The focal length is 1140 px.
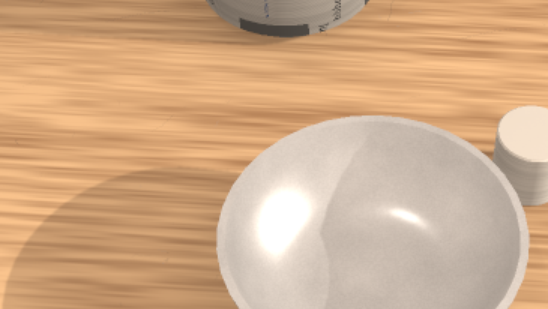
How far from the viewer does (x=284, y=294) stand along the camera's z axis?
416 millimetres

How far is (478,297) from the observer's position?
1.323ft

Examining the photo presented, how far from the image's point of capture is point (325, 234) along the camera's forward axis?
0.435 metres

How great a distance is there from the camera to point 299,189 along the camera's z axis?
1.427 feet

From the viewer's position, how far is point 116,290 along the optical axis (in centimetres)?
42.9

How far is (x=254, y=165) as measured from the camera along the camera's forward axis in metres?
0.419

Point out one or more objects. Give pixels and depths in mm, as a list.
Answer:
- bowl (373,246): 430 mm
- cylinder (533,152): 424 mm
